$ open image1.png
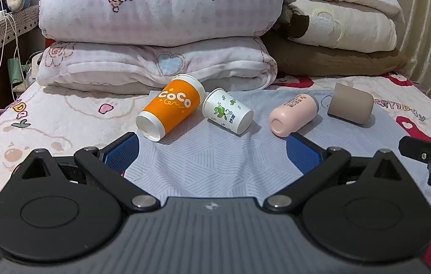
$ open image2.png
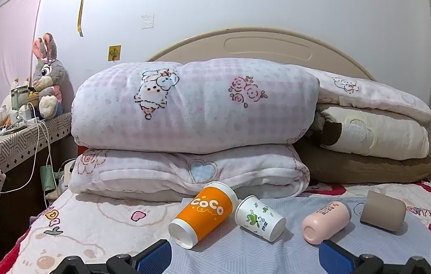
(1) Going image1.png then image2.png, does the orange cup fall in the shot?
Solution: Yes
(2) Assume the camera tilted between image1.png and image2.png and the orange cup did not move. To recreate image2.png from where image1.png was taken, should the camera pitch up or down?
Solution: Up
